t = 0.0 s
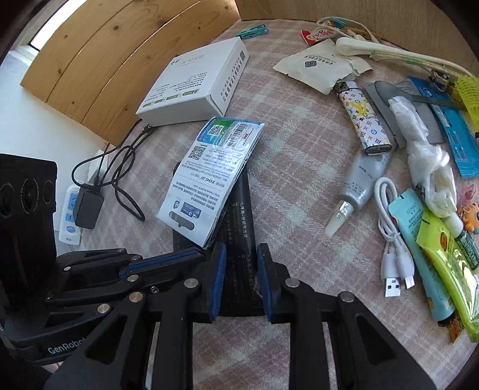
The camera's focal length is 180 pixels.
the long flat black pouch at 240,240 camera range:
12.5 cm
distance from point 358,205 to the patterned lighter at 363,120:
6.3 cm
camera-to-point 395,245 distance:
8.3 cm
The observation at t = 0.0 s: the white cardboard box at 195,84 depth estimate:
15.6 cm
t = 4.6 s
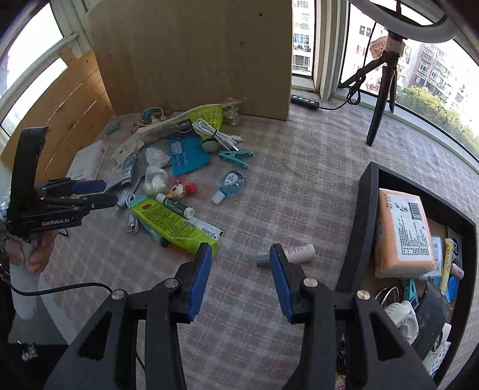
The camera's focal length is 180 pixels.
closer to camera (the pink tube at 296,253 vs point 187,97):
The pink tube at 296,253
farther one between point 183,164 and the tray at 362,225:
Point 183,164
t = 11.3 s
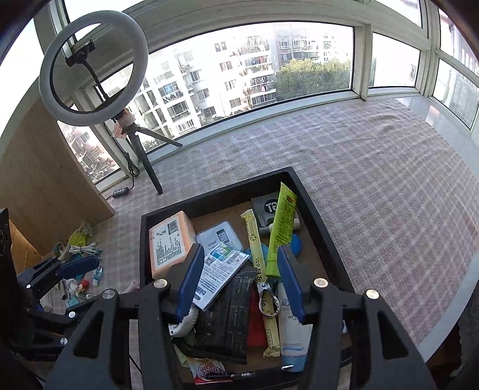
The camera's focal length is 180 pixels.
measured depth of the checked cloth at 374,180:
33.6 cm
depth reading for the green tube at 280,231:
27.0 cm
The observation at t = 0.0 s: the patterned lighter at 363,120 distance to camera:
10.2 cm
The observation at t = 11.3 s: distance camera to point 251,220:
31.5 cm
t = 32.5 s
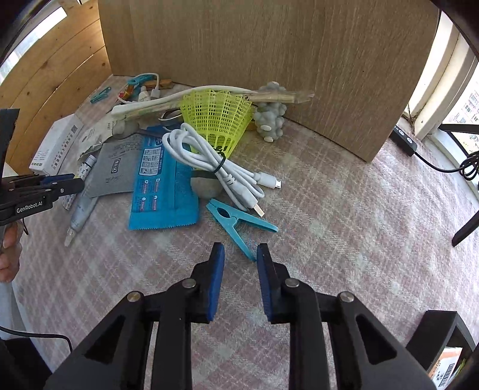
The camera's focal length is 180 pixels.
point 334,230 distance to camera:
13.1 cm
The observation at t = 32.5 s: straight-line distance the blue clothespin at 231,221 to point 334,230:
8.1 cm
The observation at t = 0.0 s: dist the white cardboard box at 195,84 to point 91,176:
24.5 cm
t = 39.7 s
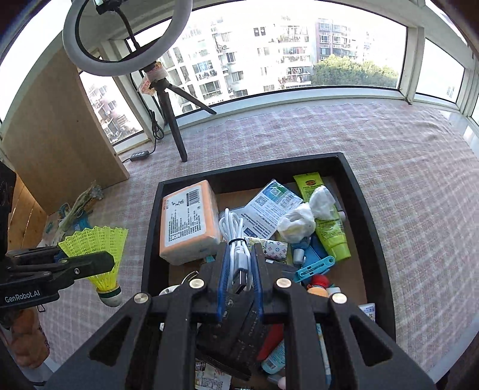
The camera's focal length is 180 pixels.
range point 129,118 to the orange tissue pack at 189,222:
42.1 cm
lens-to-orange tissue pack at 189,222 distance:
23.7 cm
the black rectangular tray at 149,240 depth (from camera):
24.6 cm
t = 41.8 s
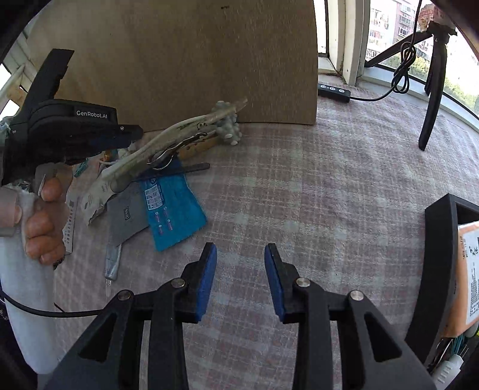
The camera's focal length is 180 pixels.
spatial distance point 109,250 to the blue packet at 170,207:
11.4 cm
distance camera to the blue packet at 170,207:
19.9 cm
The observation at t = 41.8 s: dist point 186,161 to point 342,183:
18.4 cm
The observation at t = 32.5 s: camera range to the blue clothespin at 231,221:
13.0 cm
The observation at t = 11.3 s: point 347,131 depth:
44.3 cm
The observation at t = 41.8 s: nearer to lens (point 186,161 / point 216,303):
Point 216,303
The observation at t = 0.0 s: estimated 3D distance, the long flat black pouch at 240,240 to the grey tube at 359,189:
8.7 cm
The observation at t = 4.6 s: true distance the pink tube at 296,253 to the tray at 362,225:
8.9 cm
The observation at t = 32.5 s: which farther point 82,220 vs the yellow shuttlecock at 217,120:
Point 82,220
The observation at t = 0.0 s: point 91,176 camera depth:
24.5 cm
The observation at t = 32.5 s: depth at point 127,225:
15.0 cm
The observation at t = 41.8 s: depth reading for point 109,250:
19.5 cm
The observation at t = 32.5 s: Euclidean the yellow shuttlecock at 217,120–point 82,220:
18.3 cm
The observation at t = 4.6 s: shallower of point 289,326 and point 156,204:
Point 289,326
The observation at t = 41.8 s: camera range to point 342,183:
16.7 cm
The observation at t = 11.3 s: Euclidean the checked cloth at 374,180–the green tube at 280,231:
27.0 cm
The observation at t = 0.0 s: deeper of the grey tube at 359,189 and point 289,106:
Point 289,106
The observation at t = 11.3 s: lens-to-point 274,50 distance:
40.1 cm
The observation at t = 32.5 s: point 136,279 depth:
13.0 cm
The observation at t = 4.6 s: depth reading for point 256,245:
23.1 cm
